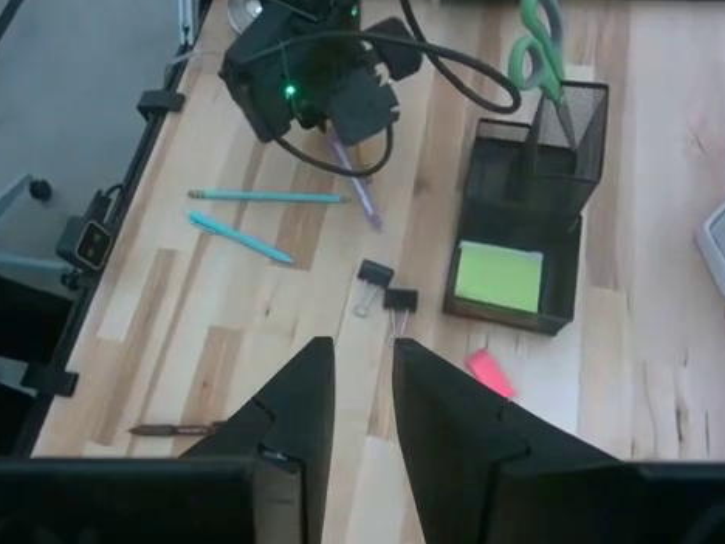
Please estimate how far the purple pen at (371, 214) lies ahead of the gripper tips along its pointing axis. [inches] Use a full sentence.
The forward distance from the fingertips along the tool axis to the purple pen at (371, 214) is 16.8 in.
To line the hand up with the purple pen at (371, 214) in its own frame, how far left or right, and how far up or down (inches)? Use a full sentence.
In the gripper frame, pointing the fingers straight at the purple pen at (371, 214) calls for a shift of 1.9 in right and 3.1 in down.
